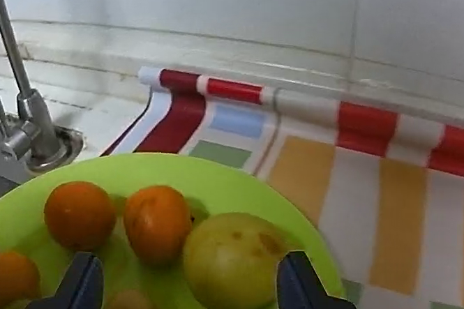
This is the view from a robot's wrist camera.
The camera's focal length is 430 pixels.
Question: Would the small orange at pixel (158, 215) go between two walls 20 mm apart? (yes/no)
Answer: No.

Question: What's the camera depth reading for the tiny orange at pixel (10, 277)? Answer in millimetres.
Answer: The camera is 196 mm from the tiny orange at pixel (10, 277).

